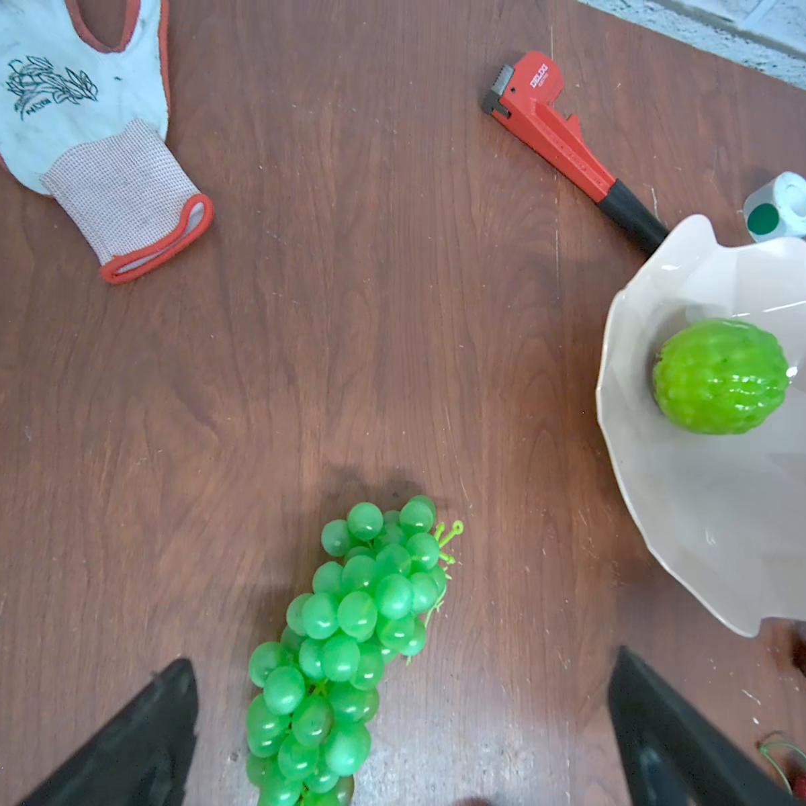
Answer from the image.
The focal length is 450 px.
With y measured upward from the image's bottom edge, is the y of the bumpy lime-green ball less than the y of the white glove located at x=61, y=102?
yes
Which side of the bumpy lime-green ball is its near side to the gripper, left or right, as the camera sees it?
left
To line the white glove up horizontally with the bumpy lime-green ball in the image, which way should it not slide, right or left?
left
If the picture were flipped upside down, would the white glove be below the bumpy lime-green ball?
yes
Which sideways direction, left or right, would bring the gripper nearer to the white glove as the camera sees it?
left
